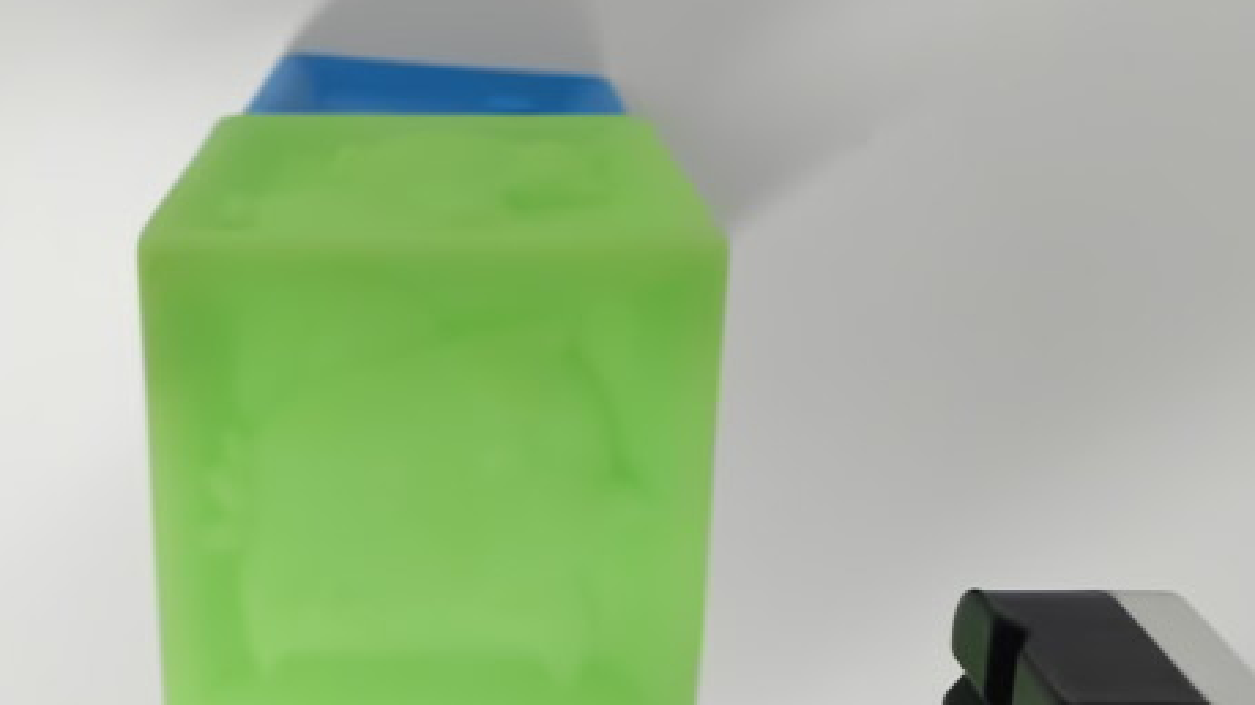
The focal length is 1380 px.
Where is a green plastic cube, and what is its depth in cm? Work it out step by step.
Position in the image: (436, 332)
Edges: (151, 430), (712, 430)
Apparent size = 712 - 151 = 561 px
Actual size: about 5.3 cm
Depth = focal length * actual size / apparent size = 1380 * 5.3 / 561 = 13.0 cm
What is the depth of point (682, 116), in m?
0.226
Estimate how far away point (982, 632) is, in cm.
10.4
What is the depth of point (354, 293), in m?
0.127
